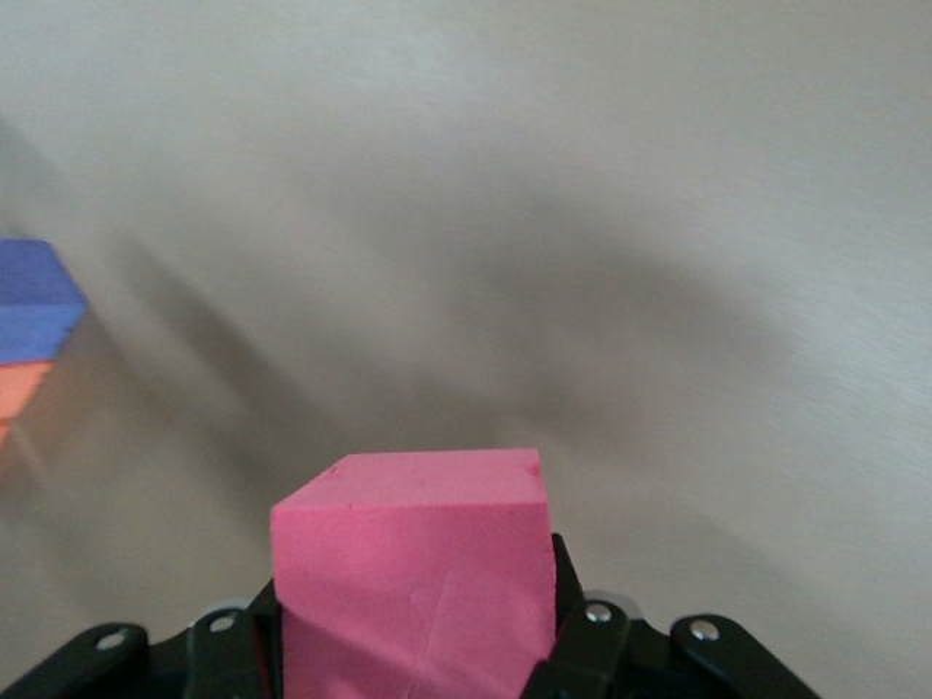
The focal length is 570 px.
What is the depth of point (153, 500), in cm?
36.1
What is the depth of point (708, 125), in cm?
21.9
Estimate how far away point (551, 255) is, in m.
0.25
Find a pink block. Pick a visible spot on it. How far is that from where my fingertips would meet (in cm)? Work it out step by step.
Where the fingertips would meet: pixel (432, 556), depth ≈ 16.4 cm
Pink block: pixel (412, 559), depth ≈ 11.6 cm
Forward = object depth − fingertip depth = 11.6 − 16.4 = -4.8 cm
Right of the fingertips ≈ -0.1 cm
Down from the fingertips ≈ -1.7 cm
Straight-line distance = √(forward² + right² + down²) = √((-4.8)² + (-0.1)² + (-1.7)²) = 5.1 cm
